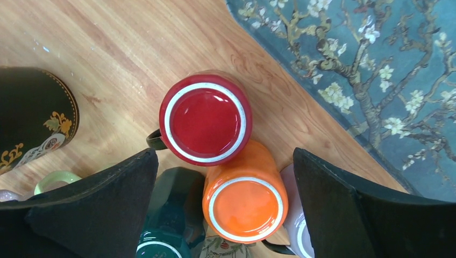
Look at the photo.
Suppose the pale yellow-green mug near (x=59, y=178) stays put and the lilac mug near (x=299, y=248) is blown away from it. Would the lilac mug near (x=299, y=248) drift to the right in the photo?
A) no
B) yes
B
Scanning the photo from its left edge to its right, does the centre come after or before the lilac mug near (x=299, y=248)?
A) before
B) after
A
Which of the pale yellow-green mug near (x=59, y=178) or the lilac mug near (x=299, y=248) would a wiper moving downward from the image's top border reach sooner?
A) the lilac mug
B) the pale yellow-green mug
B
